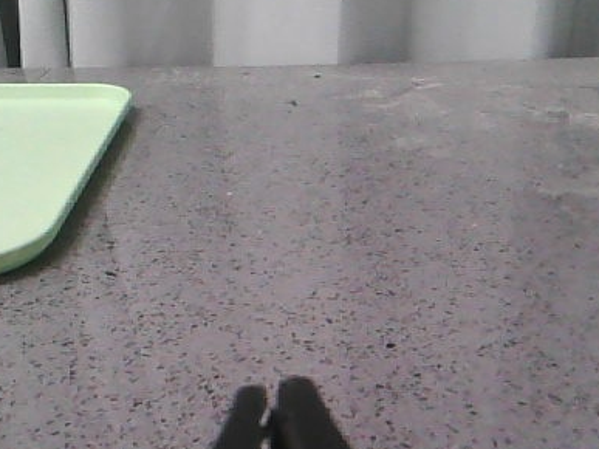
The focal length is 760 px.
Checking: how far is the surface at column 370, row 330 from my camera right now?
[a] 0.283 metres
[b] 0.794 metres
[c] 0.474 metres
a

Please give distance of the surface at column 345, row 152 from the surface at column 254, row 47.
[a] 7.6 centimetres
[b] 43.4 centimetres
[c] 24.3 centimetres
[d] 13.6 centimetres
c

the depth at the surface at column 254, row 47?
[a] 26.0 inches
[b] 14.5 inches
a

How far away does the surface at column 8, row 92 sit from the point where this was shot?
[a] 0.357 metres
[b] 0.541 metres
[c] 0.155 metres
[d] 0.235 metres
b

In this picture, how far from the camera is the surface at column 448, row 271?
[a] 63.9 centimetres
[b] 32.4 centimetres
b

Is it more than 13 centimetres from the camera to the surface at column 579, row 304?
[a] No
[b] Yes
b

